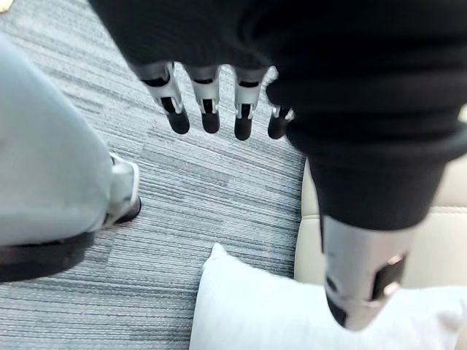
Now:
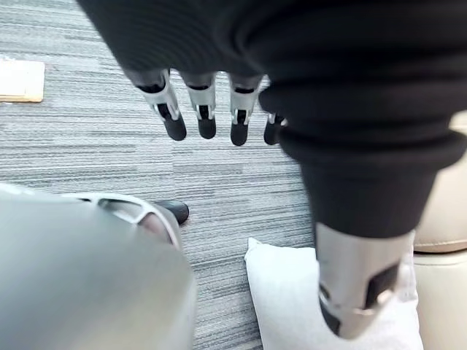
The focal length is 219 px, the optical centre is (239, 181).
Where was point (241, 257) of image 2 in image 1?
[188, 292]
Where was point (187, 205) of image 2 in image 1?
[141, 203]
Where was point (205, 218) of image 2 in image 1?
[159, 227]
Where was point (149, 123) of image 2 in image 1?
[132, 87]
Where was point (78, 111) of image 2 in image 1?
[46, 39]
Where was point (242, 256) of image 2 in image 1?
[189, 291]
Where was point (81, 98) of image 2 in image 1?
[58, 25]
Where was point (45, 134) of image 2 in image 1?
out of view
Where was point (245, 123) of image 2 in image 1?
moved
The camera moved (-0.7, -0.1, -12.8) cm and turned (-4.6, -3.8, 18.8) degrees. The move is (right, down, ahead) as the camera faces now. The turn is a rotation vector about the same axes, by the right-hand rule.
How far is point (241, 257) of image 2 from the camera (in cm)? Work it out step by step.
In image 1: (188, 292)
Lens distortion: small
With the camera's turn undone = (188, 292) rotated by (4.6, 3.8, -18.8) degrees = (238, 278)
Parallax in y = 278 - 257 = 21 px
Pixels from centre = 278 - 181 = 97 px
Depth = (focal length * move down - pixels from centre * move ahead) / parallax = (219 * (-0.1) - 97 * (-12.8)) / 21 = (-21.9 - (-1241.6)) / 21 = 1219.7 / 21 = 58.1 cm
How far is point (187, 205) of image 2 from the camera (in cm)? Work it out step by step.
In image 1: (141, 203)
Lens distortion: small
With the camera's turn undone = (141, 203) rotated by (4.6, 3.8, -18.8) degrees = (168, 212)
Parallax in x = 168 - 187 = -19 px
Pixels from centre = 168 - 239 = -71 px
Depth = (focal length * move right - pixels from centre * move ahead) / parallax = (219 * (-0.7) - (-71) * (-12.8)) / (-19) = (-153.3 - 908.8) / (-19) = -1062.1 / (-19) = 55.9 cm
